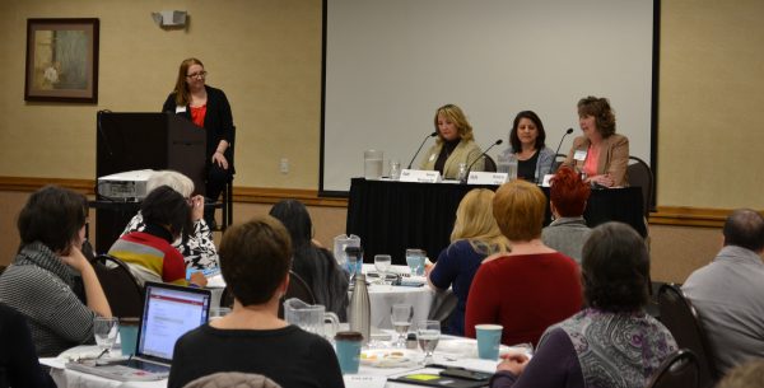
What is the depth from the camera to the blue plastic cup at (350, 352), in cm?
516.3
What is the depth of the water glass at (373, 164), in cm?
1265.9
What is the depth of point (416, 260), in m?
9.09
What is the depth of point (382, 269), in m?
9.02
